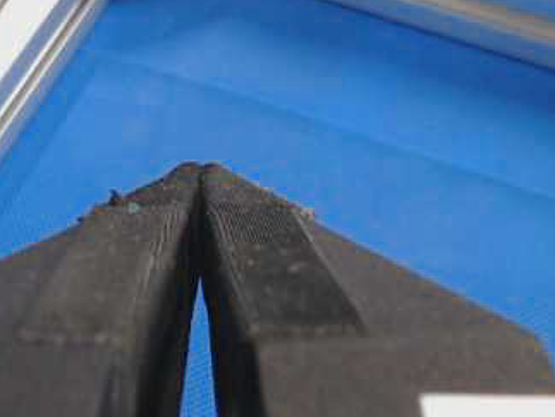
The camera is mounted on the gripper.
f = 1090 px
depth at point (248,211) ... 11.9 centimetres
camera range gap point (205,108) over point (54,378) ... 21.8 centimetres
point (287,38) camera range ... 31.0 centimetres
depth to point (323,404) ... 7.0 centimetres
distance from point (205,108) to point (248,211) ... 17.4 centimetres
measured distance point (323,404) to point (210,84) ... 23.1 centimetres
range to point (210,84) ... 29.6 centimetres
distance from camera to point (528,84) ... 30.9 centimetres
